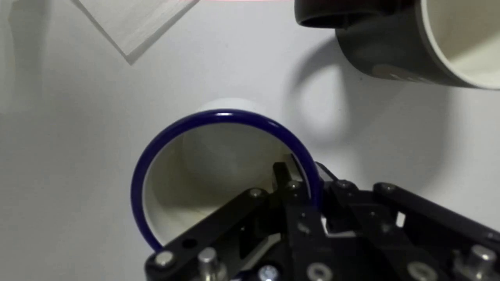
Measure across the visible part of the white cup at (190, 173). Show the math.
Real size ≈ 9.3 cm
Edges: (131, 193), (297, 138)
Size in the image = √((297 - 131)² + (193 - 138)²) = 175 px
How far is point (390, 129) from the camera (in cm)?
21.5
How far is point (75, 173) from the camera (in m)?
0.205
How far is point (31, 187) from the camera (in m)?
0.206
